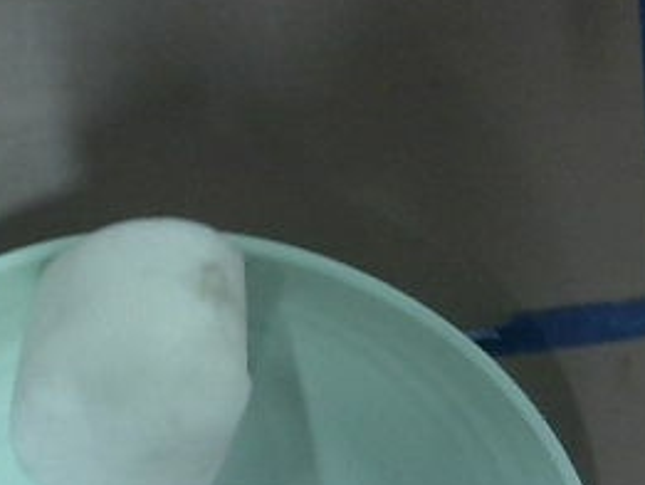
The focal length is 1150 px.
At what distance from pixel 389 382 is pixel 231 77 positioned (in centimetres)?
7.6

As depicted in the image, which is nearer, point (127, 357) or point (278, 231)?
point (127, 357)

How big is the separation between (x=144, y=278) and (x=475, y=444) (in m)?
0.089

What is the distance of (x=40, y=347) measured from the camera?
0.215 m

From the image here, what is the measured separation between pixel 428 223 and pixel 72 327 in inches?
3.52

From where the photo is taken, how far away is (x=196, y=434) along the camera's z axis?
0.707 feet

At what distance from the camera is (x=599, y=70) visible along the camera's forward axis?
0.847 feet

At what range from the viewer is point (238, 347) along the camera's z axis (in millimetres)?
220

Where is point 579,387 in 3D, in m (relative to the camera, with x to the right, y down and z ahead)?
(0.060, 0.034, 0.276)

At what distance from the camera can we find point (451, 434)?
0.260m

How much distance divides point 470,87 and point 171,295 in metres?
0.087

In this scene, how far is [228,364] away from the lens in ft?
0.709

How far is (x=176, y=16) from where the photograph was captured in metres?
0.245

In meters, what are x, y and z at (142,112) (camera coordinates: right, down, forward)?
(-0.040, -0.029, 0.250)

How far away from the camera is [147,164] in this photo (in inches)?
9.95

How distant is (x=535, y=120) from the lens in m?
0.259

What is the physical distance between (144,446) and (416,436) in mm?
74

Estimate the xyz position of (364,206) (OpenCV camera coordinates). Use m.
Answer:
(0.009, -0.008, 0.260)

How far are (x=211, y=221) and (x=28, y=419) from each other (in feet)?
0.211
